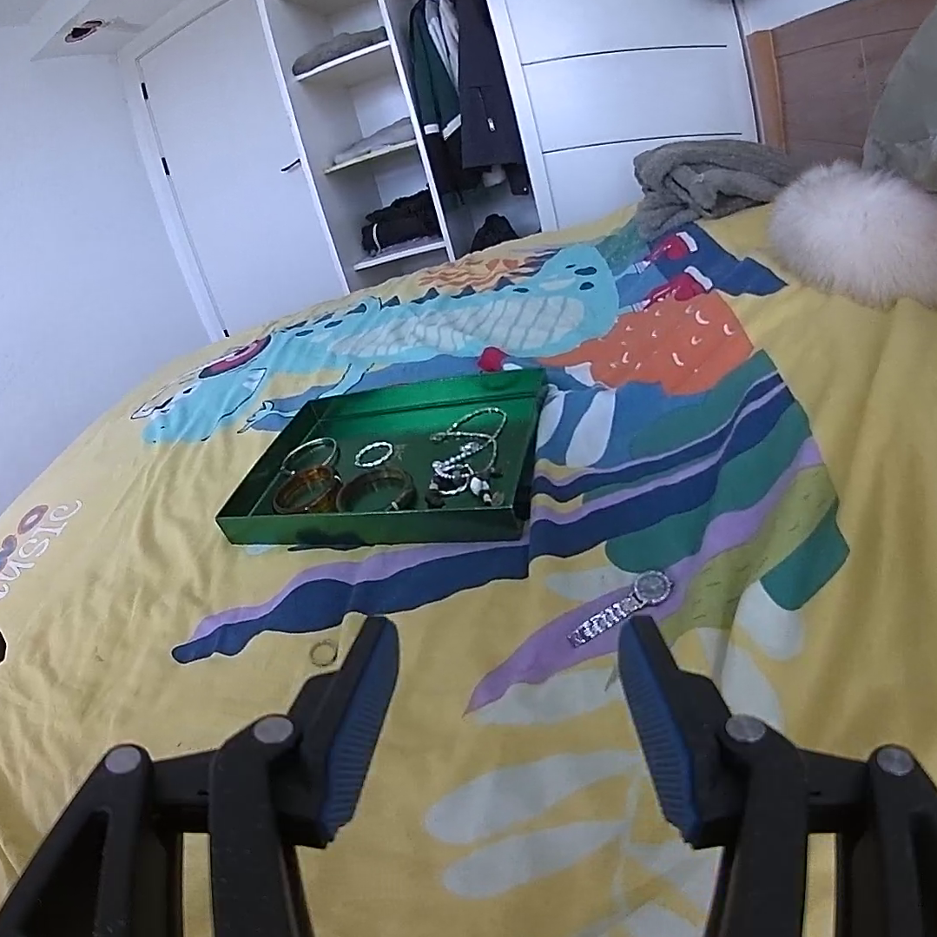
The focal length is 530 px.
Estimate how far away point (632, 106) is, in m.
1.25
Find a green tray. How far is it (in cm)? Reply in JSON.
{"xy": [403, 415], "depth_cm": 59.3}
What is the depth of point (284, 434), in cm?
57.4
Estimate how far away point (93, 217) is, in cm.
161.1
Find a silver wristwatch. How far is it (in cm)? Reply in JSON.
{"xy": [649, 588], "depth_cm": 32.8}
